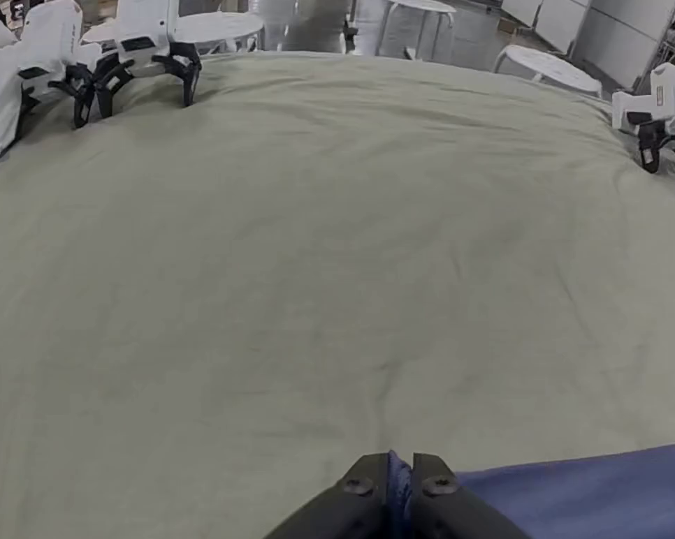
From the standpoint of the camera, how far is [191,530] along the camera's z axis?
169 mm

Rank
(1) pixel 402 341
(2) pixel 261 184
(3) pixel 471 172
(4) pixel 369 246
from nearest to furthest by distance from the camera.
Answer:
(1) pixel 402 341, (4) pixel 369 246, (2) pixel 261 184, (3) pixel 471 172

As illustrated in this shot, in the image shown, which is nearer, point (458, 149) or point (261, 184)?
point (261, 184)

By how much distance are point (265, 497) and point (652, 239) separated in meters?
0.475

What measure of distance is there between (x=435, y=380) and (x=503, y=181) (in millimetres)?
269

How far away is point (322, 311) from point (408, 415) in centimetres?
9.3

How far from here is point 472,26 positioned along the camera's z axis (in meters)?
3.323

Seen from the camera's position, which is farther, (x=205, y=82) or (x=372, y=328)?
(x=205, y=82)

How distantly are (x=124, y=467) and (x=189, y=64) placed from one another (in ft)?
1.674

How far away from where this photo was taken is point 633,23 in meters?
2.189

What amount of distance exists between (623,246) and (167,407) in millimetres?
446

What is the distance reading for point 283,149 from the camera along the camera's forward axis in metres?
0.419

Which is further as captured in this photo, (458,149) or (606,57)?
(606,57)

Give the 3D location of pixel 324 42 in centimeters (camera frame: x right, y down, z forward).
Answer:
(-13.4, -153.6, 242.4)

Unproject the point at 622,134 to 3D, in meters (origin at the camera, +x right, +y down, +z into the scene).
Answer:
(0.530, -0.269, 0.592)

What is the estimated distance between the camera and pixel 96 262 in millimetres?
294

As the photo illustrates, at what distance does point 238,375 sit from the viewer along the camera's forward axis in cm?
23.5

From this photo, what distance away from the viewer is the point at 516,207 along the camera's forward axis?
14.79 inches

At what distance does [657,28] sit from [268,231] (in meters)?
3.487

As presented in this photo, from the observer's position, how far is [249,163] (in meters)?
0.397

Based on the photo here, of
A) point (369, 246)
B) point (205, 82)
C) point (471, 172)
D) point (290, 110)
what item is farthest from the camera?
point (205, 82)

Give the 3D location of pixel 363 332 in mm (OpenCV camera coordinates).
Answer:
(17, 42, 262)

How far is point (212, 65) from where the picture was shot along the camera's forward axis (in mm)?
605
